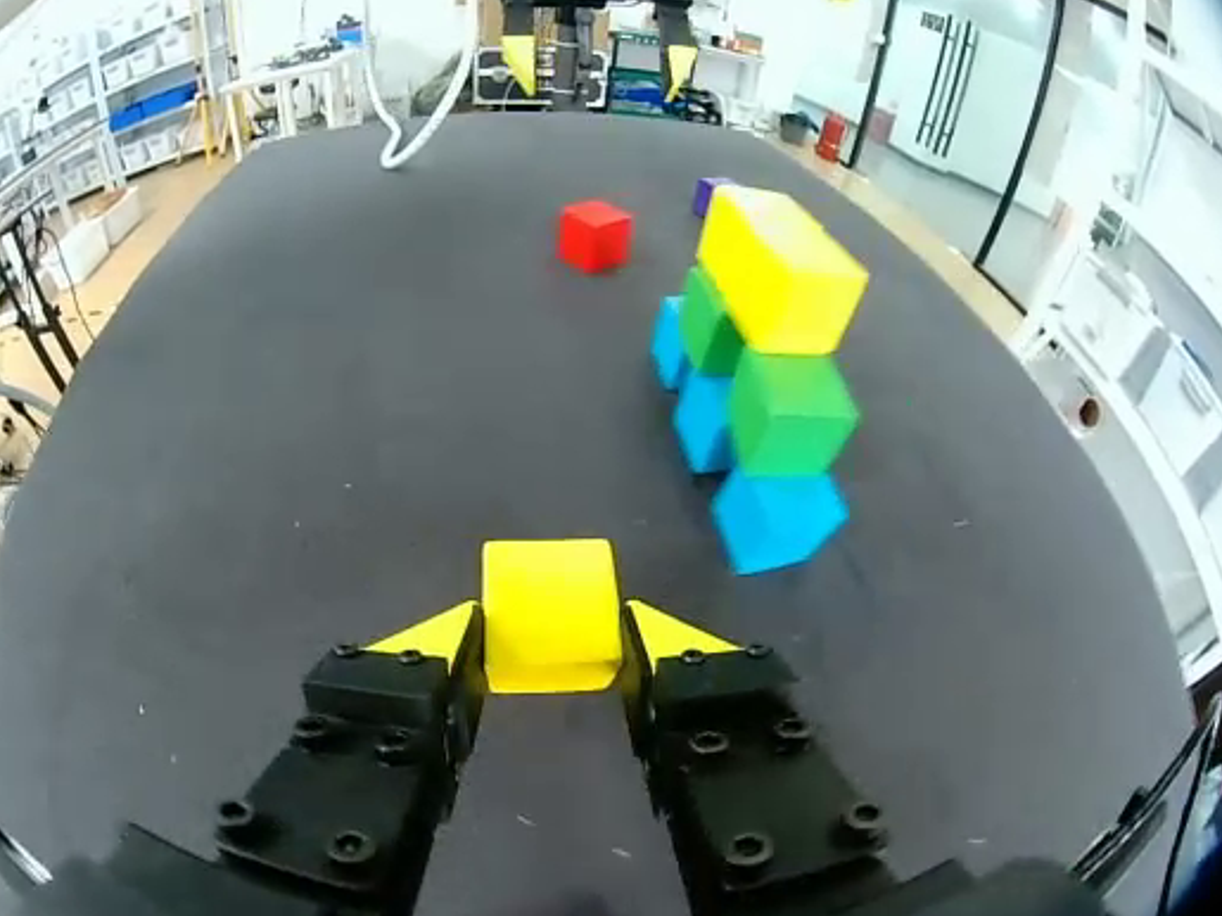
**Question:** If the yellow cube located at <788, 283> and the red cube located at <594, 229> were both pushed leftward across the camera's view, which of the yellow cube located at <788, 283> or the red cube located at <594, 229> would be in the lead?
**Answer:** the red cube

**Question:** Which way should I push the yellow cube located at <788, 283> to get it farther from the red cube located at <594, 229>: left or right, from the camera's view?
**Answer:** right

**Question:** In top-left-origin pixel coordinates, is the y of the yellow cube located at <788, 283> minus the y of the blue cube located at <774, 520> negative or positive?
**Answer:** negative

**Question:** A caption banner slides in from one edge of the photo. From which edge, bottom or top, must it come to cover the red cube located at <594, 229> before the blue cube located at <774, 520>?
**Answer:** top

